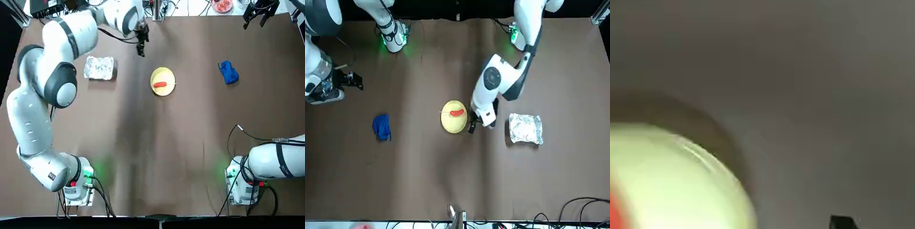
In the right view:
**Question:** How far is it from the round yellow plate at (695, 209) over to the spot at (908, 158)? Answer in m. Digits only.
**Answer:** 0.178

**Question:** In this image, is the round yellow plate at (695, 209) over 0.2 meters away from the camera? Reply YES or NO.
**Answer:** YES.

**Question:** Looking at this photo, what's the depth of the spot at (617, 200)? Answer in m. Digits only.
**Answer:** 0.360

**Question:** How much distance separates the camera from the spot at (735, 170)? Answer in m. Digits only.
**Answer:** 0.367

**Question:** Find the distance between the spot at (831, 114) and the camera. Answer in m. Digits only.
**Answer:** 0.359

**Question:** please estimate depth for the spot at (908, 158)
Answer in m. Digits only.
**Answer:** 0.385

